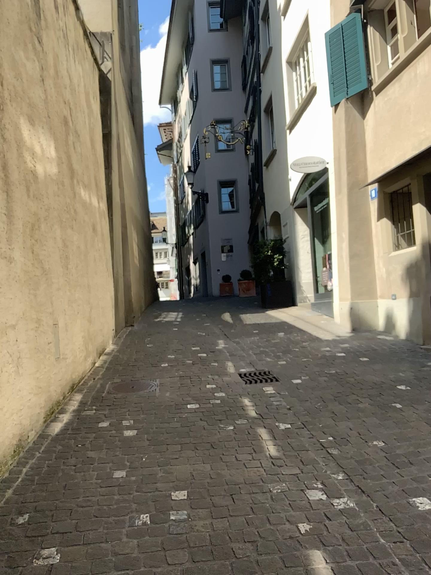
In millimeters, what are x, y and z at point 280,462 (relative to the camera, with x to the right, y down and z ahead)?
(402, 1108, 3025)

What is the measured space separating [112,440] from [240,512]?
1.28m

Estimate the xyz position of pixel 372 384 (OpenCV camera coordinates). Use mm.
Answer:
(1471, 924, 4543)

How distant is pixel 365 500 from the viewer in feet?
8.42

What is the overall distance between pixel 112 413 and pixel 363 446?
1982 millimetres

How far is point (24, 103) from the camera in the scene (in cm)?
395

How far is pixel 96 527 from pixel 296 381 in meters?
2.83

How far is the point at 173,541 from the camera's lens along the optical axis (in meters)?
2.21

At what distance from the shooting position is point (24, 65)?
411cm

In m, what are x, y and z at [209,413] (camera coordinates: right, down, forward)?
(-0.06, 1.05, 3.97)

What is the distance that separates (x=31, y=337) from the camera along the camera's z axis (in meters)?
3.58

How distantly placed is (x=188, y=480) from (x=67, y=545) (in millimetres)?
789

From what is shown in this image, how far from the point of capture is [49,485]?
276 centimetres

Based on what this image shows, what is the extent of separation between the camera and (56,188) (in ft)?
15.4

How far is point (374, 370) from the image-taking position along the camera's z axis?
497 centimetres

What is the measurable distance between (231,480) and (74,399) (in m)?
2.02

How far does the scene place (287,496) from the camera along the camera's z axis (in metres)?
2.61
